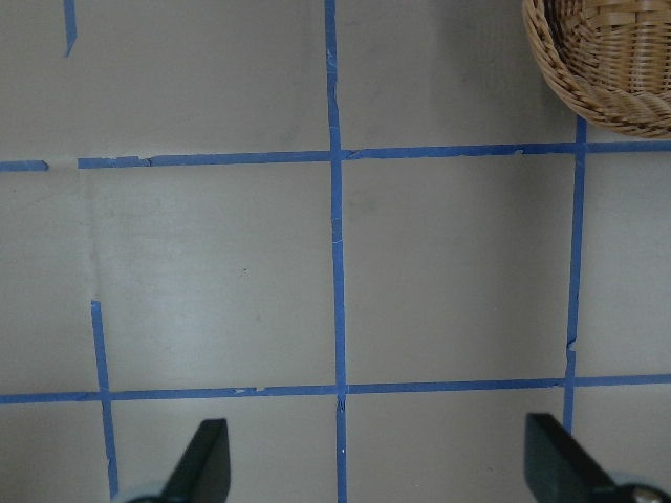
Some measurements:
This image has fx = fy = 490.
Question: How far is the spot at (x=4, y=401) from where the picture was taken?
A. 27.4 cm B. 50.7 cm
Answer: B.

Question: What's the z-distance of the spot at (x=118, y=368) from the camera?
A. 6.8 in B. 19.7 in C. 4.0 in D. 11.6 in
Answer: B.

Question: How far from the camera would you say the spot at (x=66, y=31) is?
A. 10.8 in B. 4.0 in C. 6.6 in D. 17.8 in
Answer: D.

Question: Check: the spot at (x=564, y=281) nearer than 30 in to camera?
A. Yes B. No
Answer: A.

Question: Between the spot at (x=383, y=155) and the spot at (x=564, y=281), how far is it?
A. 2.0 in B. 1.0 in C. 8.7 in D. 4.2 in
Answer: C.

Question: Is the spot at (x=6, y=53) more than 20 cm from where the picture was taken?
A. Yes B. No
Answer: A.

